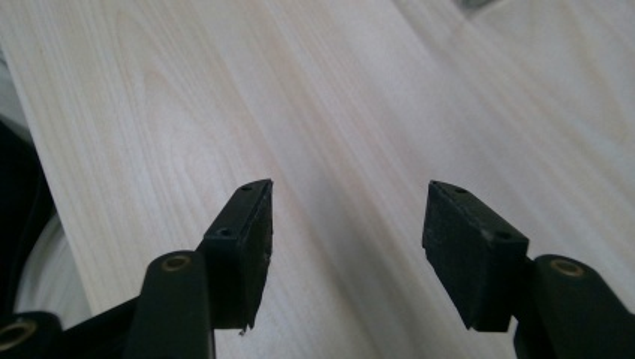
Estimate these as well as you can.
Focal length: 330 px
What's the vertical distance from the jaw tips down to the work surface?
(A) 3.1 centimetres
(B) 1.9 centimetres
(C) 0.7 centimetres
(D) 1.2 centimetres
A

